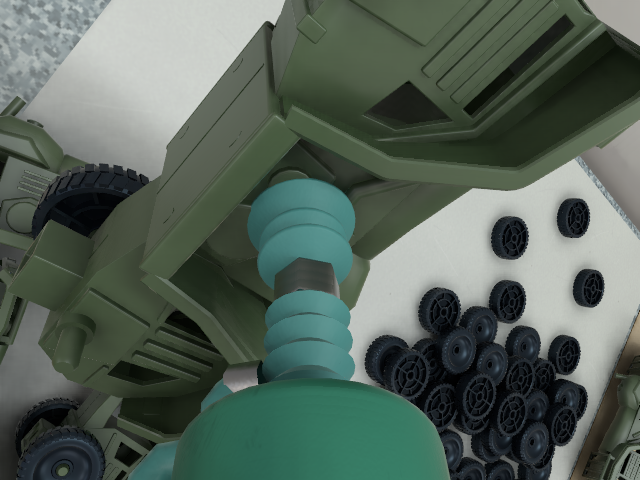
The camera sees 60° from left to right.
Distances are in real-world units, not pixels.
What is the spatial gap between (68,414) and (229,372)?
0.906 feet

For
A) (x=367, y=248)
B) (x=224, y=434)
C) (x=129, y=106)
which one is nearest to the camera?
(x=224, y=434)

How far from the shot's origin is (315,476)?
61 millimetres

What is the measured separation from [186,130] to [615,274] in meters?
0.621

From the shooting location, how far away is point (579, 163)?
23.14 inches

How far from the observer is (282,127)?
0.100m

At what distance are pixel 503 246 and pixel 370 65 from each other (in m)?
0.444

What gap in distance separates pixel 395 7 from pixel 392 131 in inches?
1.01

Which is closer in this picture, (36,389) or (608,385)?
(36,389)

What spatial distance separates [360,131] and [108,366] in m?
0.098

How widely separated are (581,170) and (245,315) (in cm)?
54.6

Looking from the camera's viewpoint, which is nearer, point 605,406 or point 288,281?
point 288,281

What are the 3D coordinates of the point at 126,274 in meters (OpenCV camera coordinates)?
(-0.047, 0.008, 0.134)

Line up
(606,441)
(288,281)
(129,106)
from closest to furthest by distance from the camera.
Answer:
(288,281), (129,106), (606,441)

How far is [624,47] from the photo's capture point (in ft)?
0.347

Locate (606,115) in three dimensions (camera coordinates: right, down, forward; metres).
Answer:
(0.052, -0.022, 0.099)

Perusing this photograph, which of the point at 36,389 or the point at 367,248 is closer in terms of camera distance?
the point at 367,248

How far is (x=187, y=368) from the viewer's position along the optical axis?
15.9 centimetres

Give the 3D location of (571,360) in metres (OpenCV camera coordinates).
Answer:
(0.269, 0.129, 0.588)

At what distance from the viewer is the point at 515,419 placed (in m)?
0.511

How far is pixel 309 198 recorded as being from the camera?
11.7cm

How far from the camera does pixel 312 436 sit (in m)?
0.065

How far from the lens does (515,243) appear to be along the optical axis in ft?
1.725
